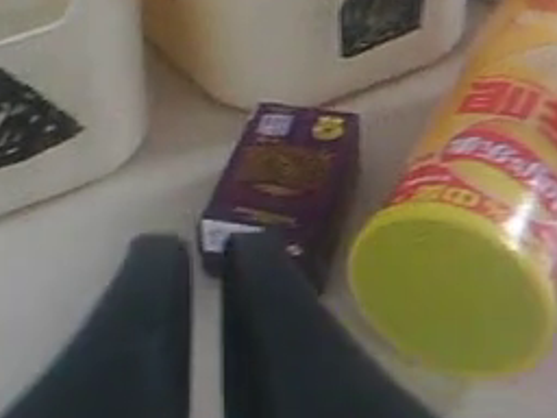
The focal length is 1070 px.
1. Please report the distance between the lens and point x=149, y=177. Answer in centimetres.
It's about 49.8 cm away.
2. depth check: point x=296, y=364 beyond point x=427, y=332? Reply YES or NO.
NO.
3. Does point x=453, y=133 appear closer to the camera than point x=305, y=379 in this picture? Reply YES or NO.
NO.
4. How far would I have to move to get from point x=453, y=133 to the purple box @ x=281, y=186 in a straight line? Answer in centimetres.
Close to 7.4 cm.
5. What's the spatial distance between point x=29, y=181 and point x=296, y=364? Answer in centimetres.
About 40.4 cm, straight-line.
